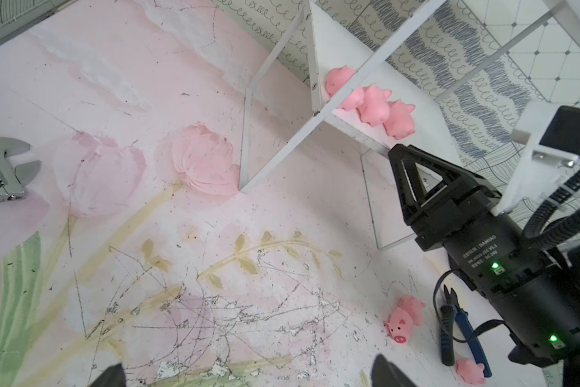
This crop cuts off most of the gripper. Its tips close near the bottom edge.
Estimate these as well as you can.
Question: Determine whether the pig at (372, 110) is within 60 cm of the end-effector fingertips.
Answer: yes

